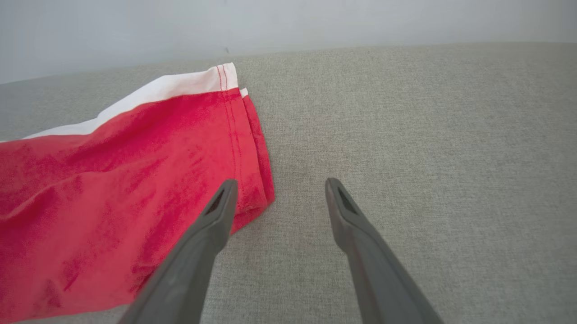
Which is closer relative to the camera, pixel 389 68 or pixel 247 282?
pixel 247 282

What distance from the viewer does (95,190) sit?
5.60 inches

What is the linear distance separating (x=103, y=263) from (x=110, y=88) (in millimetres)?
220

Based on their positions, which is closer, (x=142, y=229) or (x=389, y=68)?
(x=142, y=229)

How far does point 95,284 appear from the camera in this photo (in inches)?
4.60

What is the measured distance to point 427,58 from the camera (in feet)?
0.74

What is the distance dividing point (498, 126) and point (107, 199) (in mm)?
294

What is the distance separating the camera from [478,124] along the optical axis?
0.18 m

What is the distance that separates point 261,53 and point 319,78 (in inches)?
9.35

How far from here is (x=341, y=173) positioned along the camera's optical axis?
16.3 centimetres

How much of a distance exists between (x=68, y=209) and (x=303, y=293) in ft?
0.51

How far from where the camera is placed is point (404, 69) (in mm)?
218

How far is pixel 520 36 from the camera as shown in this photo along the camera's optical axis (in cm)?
34.7

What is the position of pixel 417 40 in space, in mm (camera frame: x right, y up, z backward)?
(222, 206, -370)

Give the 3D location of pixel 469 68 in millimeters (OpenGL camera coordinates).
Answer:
(181, 92, -213)

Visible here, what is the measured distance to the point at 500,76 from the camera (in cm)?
20.5

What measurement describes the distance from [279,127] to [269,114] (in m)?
0.02

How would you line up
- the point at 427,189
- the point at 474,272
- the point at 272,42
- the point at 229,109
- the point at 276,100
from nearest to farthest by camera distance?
1. the point at 474,272
2. the point at 427,189
3. the point at 229,109
4. the point at 276,100
5. the point at 272,42

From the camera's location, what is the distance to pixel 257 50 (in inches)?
15.95

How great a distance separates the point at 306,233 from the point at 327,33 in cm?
35.1

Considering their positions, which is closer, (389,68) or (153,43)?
(389,68)

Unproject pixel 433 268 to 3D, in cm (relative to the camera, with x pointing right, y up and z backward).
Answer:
(8.7, -6.4, -12.9)

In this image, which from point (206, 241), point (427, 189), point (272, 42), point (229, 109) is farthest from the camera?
point (272, 42)
